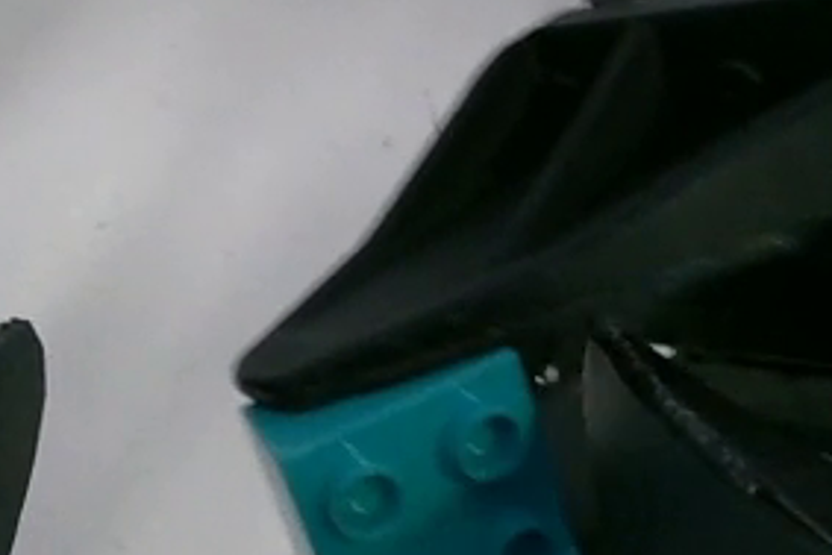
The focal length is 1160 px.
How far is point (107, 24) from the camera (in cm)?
53.8
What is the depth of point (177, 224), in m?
0.532
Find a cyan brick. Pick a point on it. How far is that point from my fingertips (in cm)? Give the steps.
Where the fingertips would meet: at (308, 349), depth ≈ 14.9 cm
Cyan brick: at (430, 515), depth ≈ 13.8 cm
Forward = object depth - fingertip depth = 13.8 - 14.9 = -1.1 cm
Right of the fingertips ≈ 1.5 cm
Down from the fingertips ≈ 1.9 cm
Straight-line distance = √(forward² + right² + down²) = √((-1.1)² + 1.5² + 1.9²) = 2.7 cm
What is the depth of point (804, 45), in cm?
15.3
